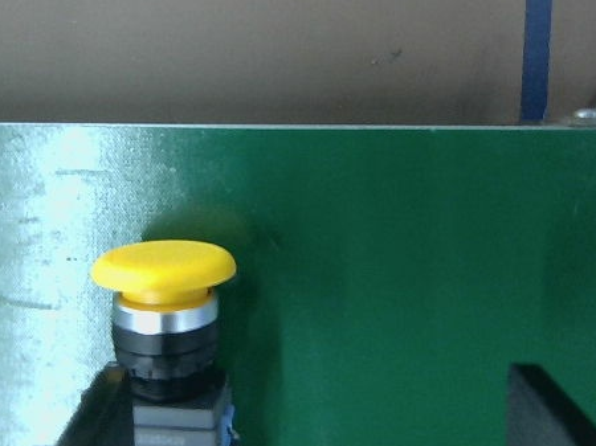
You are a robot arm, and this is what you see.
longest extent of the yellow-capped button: 4.0 centimeters
